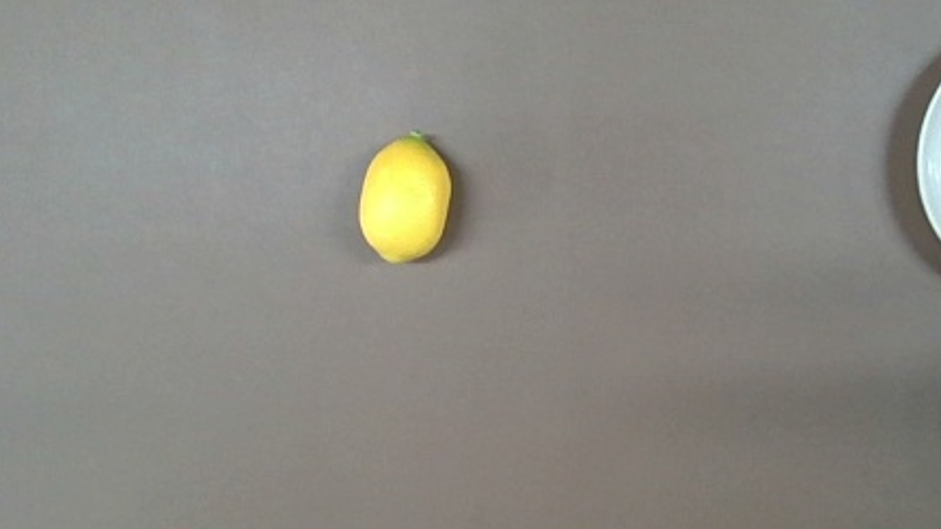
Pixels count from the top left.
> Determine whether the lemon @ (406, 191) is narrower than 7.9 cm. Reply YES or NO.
YES.
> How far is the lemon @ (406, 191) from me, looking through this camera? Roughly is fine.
I'd say 57 cm.
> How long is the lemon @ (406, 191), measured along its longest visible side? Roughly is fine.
close to 9 cm
